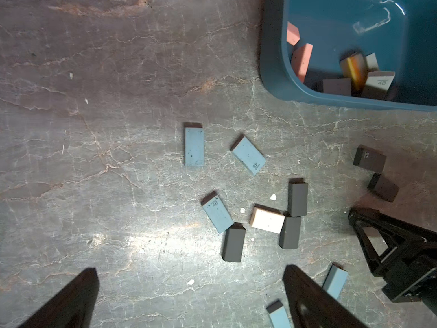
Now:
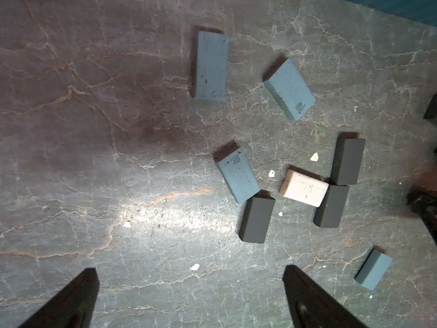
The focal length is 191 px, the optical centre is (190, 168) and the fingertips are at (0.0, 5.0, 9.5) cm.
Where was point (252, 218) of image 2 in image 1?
[229, 244]
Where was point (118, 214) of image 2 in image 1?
[136, 244]
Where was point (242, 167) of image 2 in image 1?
[219, 208]
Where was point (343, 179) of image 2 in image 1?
[295, 212]
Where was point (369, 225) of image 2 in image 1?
[325, 245]
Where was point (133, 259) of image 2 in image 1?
[146, 277]
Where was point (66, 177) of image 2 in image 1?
[102, 220]
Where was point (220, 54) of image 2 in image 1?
[199, 139]
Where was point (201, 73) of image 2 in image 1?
[188, 151]
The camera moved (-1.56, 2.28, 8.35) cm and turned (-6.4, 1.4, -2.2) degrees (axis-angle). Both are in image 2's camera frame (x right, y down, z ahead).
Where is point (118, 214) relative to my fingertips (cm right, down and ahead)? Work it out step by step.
Match in image 1: (136, 244)
Lens distortion: small, but non-square pixels can throw off triangulation
Estimated depth ≈ 16.6 cm
Right of the camera ≈ -6.2 cm
Down from the camera ≈ 3.8 cm
From the fingertips = (right, down, depth) - fingertips = (-6.2, 3.8, 16.6) - (0.0, 5.0, 9.5) = (-6.2, -1.2, 7.1) cm
Is that point where the fingertips would close? no
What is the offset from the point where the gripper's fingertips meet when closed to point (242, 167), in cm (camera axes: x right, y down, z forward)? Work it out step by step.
Match in image 1: (219, 208)
Lens distortion: small
Without the rotation = (219, 208) rotated by (6.4, -1.4, 2.2) degrees = (213, 187)
Disparity in x = 213 - 242 = -29 px
Pixels from centre = 213 - 190 = 23 px
Depth = (focal length * move right - pixels from centre * move ahead) / disparity = (191 * (-1.56) - 23 * 8.35) / (-29) = (-297.96 - 192.05) / (-29) = -490.01 / (-29) = 16.9 cm
Right of the camera = (x - centre x) * depth / focal length = (242 - 190) * 16.9 / 191 = 4.6 cm
Down from the camera = (y - centre y) * depth / focal length = (167 - 168) * 16.9 / 191 = -0.1 cm
From the fingertips = (right, down, depth) - fingertips = (4.6, -0.1, 16.9) - (0.0, 5.0, 9.5) = (4.6, -5.1, 7.4) cm
Is that point where the fingertips would close? no
